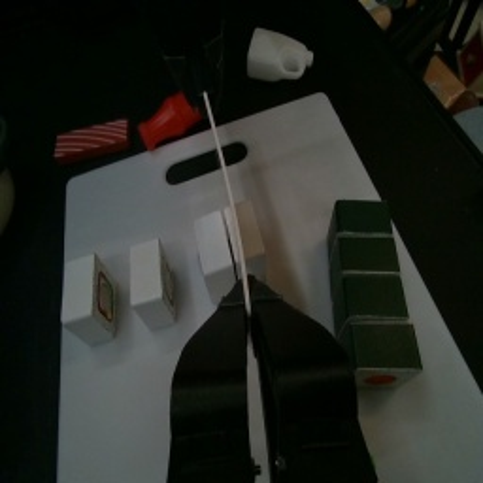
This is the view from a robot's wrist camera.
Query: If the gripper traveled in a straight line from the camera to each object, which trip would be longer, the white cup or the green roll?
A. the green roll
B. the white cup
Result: B
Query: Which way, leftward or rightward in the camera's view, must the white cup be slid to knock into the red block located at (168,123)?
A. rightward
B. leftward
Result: B
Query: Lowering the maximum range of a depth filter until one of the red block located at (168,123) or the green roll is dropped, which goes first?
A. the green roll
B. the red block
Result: B
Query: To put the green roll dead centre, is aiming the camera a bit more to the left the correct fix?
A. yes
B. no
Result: B
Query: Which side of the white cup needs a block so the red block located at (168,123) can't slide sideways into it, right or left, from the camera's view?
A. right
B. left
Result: B
